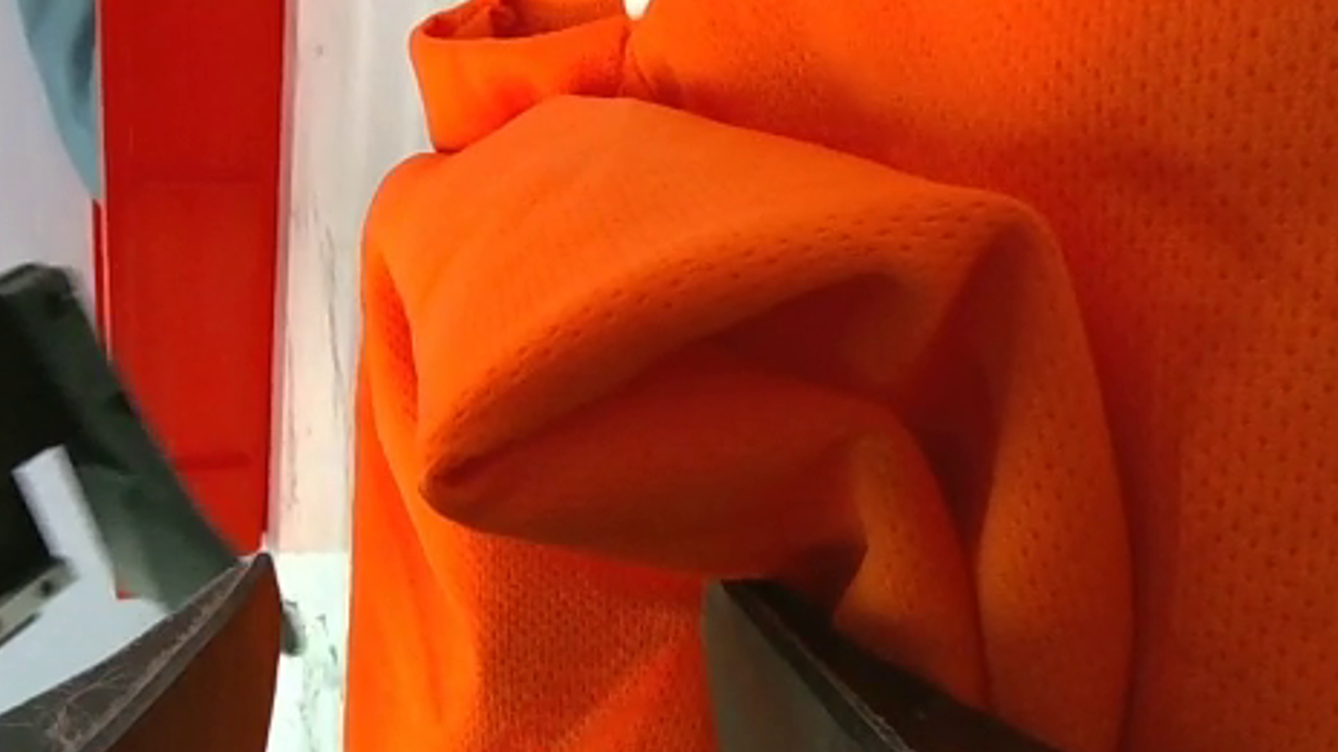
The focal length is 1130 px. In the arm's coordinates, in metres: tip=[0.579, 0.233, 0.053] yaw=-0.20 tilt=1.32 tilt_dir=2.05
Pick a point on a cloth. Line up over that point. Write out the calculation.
Cloth: pixel (950, 278)
Spot straight below the gripper: (491, 589)
Offset right in the picture ≈ 0.061 m
Offset up in the picture ≈ 0.035 m
Picture right, in the arm's axes = (cos(yaw), sin(yaw)) = (cos(-0.20), sin(-0.20)) = (0.980, -0.199)
Picture up, in the arm's axes = (-sin(yaw), cos(yaw)) = (0.199, 0.980)
Move = offset right × picture right + offset up × picture up = 0.061 × (0.980, -0.199) + 0.035 × (0.199, 0.980) = (0.067, 0.022) m
Target = tip + move = (0.579, 0.233) + (0.067, 0.022) = (0.646, 0.255) m
Length of the move = √(0.067² + 0.022²) = 0.071 m
Already lined up (within 0.02 m)? 0.071 ≥ 0.02, so no
